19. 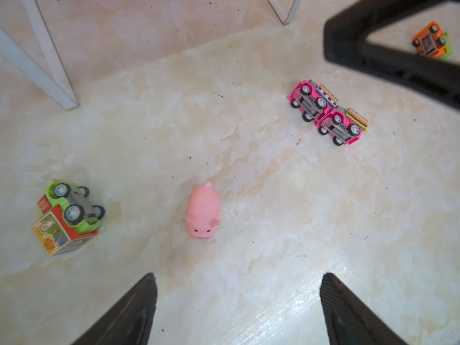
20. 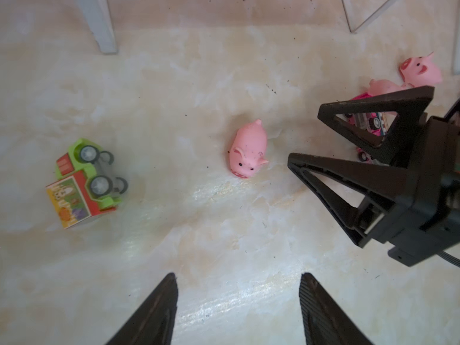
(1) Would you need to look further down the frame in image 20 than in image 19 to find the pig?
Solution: no
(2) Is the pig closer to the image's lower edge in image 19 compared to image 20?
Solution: yes
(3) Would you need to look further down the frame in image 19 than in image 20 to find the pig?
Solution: yes
